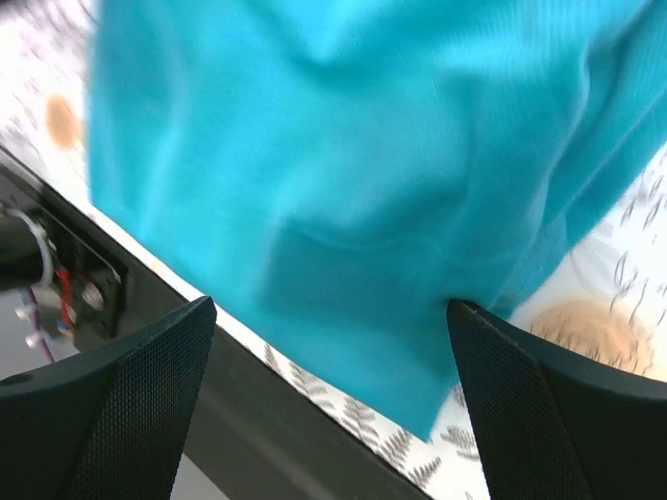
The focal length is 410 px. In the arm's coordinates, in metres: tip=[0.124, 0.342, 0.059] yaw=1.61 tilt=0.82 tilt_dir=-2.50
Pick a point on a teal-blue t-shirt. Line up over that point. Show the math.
Teal-blue t-shirt: at (344, 166)
Going straight down, the gripper lands at: (356, 292)
Gap right in the image: about 0.000 m
Gap up in the image: about 0.050 m
Image right, in the arm's axes = (cos(yaw), sin(yaw)) = (cos(1.61), sin(1.61)) = (-0.039, 0.999)
Image up, in the arm's axes = (-sin(yaw), cos(yaw)) = (-0.999, -0.039)
Move = gap right * image right + gap up * image up = 0.000 * (-0.039, 0.999) + 0.050 * (-0.999, -0.039) = (-0.050, -0.002) m
Target = tip + move = (0.124, 0.342) + (-0.050, -0.002) = (0.074, 0.340) m
Distance to move = sqrt((-0.050)^2 + (-0.002)^2) = 0.050 m
Lined up already (within 0.02 m)? 0.050 >= 0.02, so no
